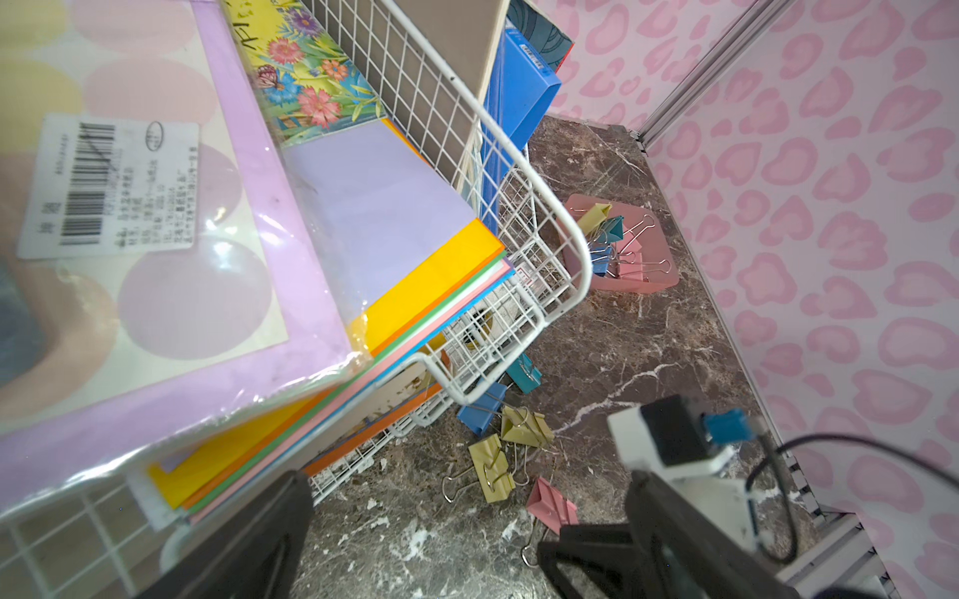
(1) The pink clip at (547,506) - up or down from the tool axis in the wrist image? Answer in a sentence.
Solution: Go down.
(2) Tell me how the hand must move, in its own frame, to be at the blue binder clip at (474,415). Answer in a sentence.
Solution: It's 6mm to the right, 162mm down and 189mm forward in the gripper's frame.
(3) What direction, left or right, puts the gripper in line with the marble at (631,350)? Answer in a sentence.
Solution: I'd say right.
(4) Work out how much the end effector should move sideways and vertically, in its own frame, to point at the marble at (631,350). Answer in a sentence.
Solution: To line the gripper up with the marble at (631,350) in its own frame, it should move 228mm to the right and 185mm down.
